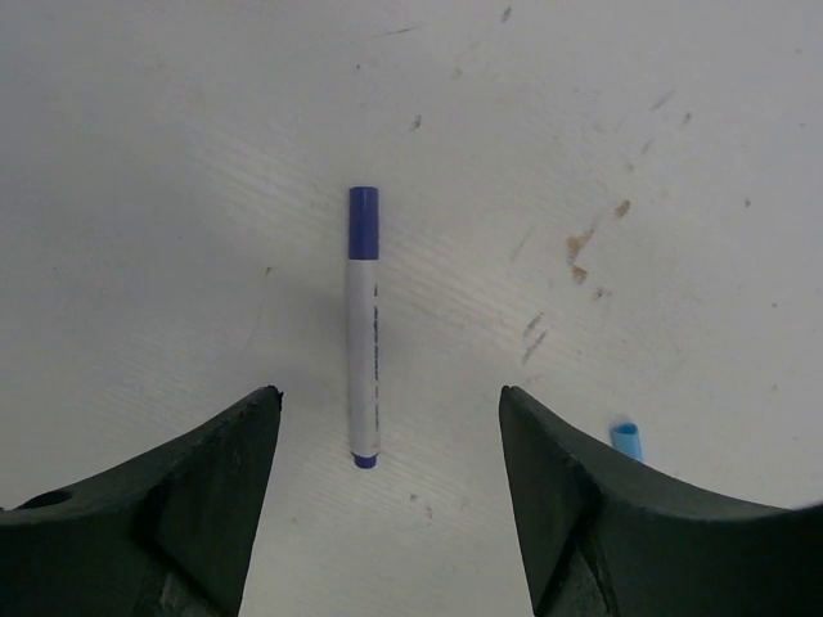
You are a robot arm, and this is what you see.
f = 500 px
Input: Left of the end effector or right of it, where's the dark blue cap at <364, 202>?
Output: left
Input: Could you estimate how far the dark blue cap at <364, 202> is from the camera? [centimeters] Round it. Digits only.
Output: 21
